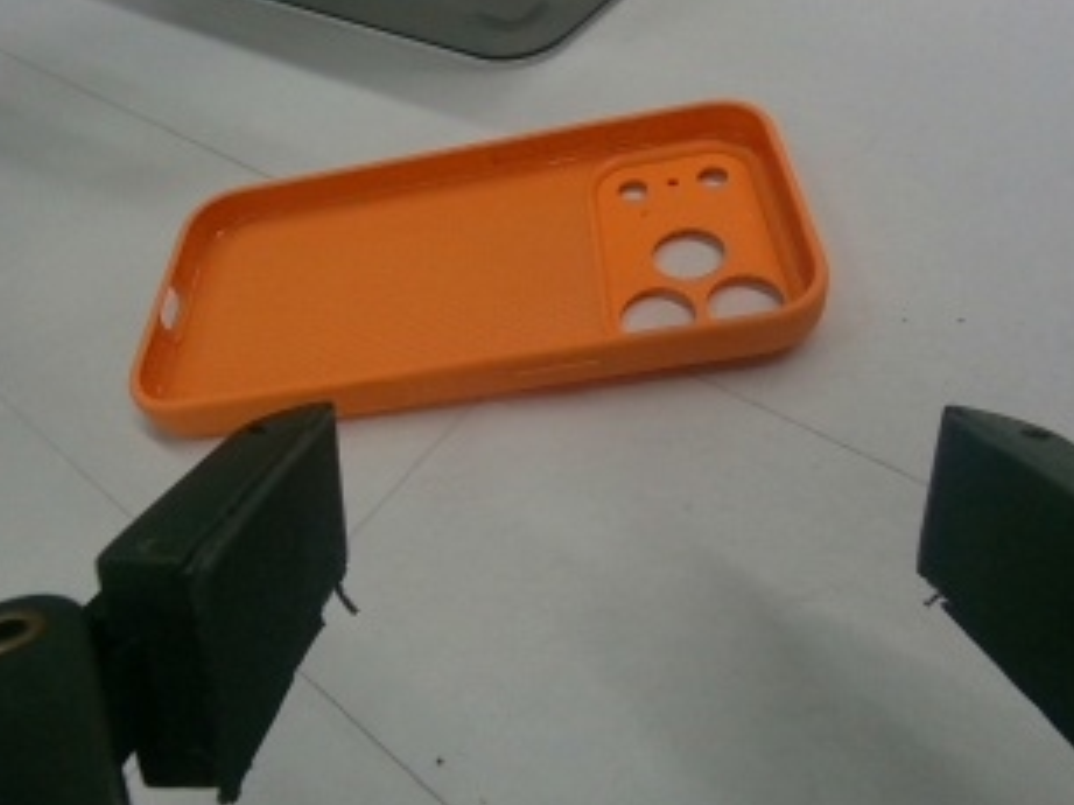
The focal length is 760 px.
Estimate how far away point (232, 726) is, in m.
0.067
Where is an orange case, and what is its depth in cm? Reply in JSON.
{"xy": [425, 278], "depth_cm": 18.6}
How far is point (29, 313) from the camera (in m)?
0.205
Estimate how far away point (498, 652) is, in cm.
13.4
